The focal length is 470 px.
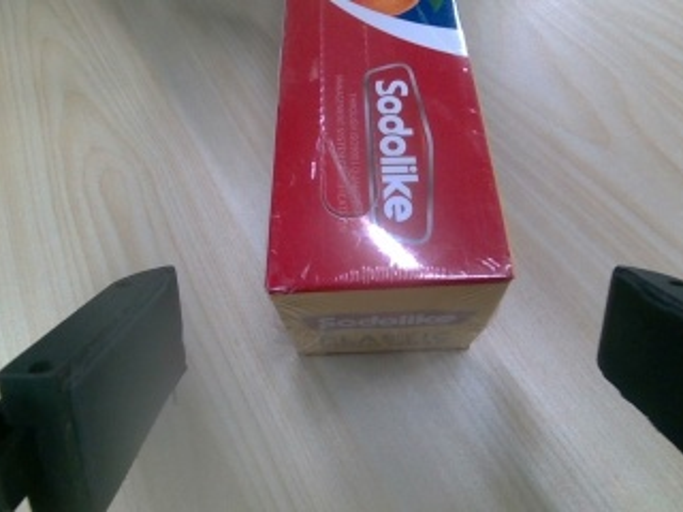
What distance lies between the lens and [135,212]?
0.167 m

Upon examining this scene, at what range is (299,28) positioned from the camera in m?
0.127

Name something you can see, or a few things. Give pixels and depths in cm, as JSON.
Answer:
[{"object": "box", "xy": [387, 161], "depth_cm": 10.5}]

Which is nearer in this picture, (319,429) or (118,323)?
(118,323)

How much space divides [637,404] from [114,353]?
0.090 metres

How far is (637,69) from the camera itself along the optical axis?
0.602 ft

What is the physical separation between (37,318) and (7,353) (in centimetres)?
1.3

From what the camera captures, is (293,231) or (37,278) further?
(37,278)

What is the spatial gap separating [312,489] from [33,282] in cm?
11.5

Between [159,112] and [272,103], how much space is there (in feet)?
0.153

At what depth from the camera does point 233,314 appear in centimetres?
14.6

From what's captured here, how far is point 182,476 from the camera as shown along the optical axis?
0.408ft

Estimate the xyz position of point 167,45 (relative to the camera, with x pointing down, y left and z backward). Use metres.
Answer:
(-0.095, 0.079, -0.210)

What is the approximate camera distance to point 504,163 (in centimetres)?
16.6

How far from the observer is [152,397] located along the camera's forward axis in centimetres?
7.9

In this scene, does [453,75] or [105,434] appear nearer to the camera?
[105,434]

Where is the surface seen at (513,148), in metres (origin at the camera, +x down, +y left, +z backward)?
(-0.040, -0.063, -0.169)

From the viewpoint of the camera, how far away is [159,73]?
0.660 ft
